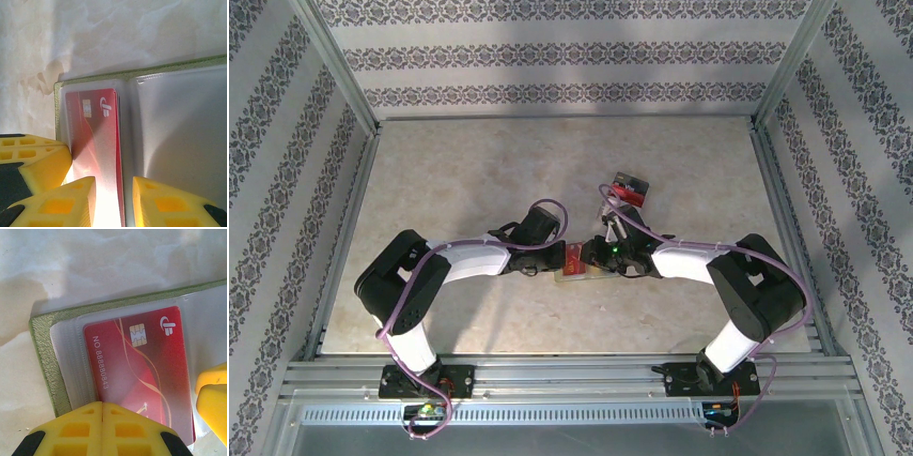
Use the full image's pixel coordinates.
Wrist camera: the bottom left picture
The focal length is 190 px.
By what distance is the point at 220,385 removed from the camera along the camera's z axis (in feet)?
0.305

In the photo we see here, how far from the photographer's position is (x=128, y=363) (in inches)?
3.72

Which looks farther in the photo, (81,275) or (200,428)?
(200,428)

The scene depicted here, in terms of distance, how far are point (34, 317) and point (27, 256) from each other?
2.7 cm

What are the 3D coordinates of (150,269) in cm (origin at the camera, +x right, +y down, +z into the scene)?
(2.2, -4.3, 11.2)

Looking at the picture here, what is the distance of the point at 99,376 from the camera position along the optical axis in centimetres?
8.9

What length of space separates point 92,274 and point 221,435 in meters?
0.097

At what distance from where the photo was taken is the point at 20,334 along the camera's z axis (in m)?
0.080

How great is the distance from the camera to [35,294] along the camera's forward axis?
8.2 centimetres

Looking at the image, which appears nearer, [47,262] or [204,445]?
[47,262]

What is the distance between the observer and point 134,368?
9.6 cm

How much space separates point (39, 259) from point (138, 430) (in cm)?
8.4

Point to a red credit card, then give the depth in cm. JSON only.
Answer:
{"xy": [142, 366], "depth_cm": 9.8}

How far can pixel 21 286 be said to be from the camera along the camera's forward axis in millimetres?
79

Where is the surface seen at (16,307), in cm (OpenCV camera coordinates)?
(-4.2, -1.5, 7.8)

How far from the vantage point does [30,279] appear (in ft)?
0.263

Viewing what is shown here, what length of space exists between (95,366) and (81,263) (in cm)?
5.1

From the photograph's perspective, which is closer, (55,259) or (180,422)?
(55,259)
